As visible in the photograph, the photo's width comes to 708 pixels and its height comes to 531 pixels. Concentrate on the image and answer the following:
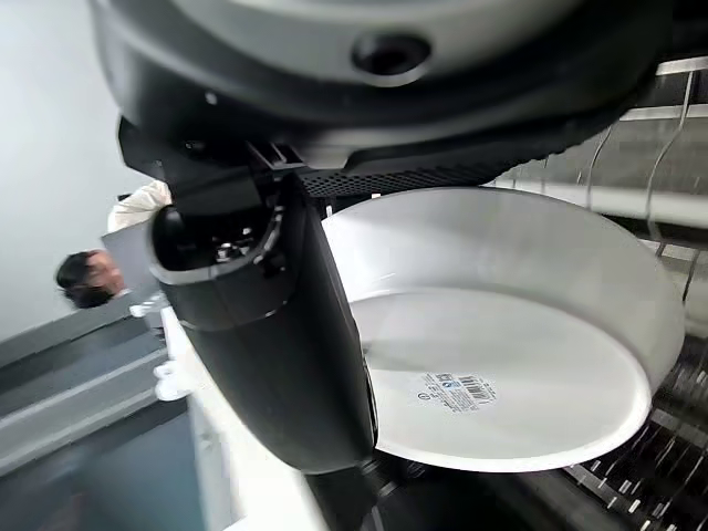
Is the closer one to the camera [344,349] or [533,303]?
[344,349]

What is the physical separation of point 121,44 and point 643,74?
0.08 meters

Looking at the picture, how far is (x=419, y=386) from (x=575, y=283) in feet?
0.31

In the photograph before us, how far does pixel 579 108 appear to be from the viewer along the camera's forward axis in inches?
2.13

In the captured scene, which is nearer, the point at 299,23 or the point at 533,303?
the point at 299,23

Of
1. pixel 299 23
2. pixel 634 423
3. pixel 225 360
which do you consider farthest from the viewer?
pixel 634 423

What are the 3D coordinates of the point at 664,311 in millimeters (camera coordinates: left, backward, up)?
(-108, -117, -12)

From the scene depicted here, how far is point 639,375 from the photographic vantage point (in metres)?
0.12

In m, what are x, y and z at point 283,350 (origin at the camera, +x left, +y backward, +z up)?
(0.014, -0.067, -0.015)

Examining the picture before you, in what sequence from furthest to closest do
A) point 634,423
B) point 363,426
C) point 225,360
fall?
point 634,423 > point 363,426 > point 225,360

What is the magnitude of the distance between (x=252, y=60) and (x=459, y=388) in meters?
0.17

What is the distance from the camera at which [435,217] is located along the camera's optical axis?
0.11 m

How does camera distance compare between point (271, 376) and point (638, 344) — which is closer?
point (271, 376)

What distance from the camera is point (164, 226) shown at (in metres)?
0.06

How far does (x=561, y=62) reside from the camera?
0.152 ft

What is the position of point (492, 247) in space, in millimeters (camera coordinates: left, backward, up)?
(-45, -109, 10)

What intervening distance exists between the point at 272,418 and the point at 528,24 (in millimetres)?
85

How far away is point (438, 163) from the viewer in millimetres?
64

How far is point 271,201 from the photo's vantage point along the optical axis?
6.1cm

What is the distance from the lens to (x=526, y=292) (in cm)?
10.6

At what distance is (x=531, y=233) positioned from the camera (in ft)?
0.36

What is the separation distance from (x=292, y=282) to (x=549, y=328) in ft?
0.31
